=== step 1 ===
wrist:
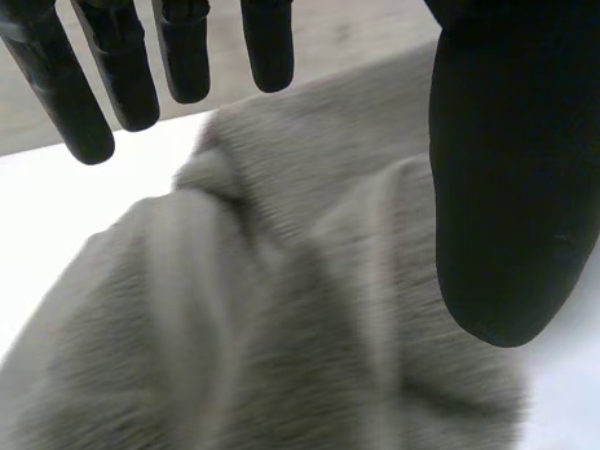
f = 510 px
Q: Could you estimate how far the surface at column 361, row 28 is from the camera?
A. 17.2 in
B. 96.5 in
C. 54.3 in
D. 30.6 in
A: D
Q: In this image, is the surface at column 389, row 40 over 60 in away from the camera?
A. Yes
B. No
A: B
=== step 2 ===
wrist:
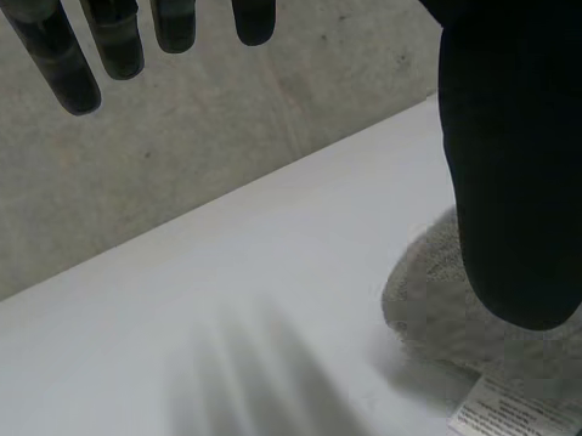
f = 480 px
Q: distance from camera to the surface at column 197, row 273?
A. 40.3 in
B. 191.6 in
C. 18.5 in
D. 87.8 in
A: C
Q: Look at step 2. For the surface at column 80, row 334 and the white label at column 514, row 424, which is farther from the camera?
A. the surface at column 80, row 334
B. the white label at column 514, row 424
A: A
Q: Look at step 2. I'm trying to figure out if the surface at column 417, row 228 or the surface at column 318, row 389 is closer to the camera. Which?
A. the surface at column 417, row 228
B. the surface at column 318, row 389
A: B
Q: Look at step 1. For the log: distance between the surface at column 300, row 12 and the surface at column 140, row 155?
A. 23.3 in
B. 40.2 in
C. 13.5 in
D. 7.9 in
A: C
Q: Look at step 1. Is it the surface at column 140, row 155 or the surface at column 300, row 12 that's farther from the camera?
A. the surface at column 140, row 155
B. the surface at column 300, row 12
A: B
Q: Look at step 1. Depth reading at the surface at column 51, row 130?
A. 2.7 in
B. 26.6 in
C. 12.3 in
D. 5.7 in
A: B
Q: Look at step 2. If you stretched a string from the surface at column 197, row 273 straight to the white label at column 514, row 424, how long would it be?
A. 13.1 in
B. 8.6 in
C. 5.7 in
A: A
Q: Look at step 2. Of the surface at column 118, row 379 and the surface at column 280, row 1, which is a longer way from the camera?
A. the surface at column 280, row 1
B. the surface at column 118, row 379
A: A
